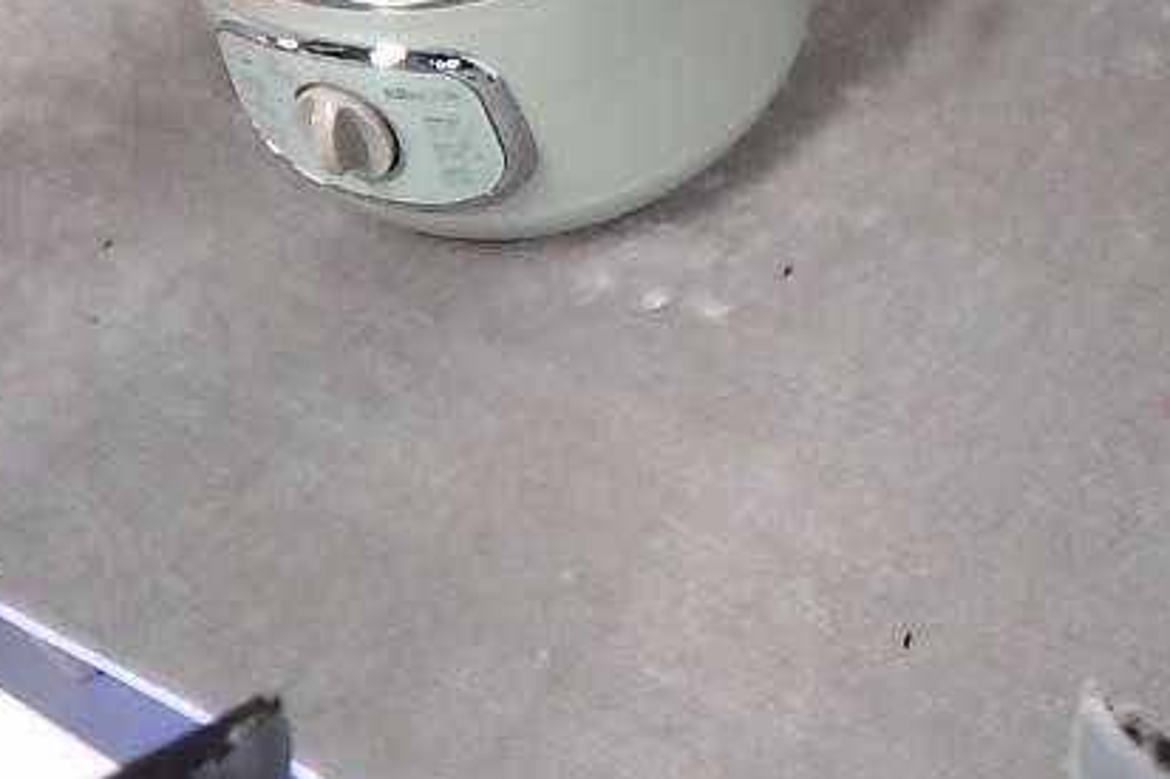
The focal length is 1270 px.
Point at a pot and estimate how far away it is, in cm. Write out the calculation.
Location: (534, 97)
Opposite edges: (213, 22), (805, 22)
Apparent size = 805 - 213 = 592 px
Real size: about 22.2 cm
Distance = focal length * real size / apparent size = 1270 * 22.2 / 592 = 47.6 cm
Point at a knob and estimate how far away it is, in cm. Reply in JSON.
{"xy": [352, 140], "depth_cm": 45.7}
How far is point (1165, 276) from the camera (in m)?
0.486
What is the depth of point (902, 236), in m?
0.511
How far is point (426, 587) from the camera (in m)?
0.458
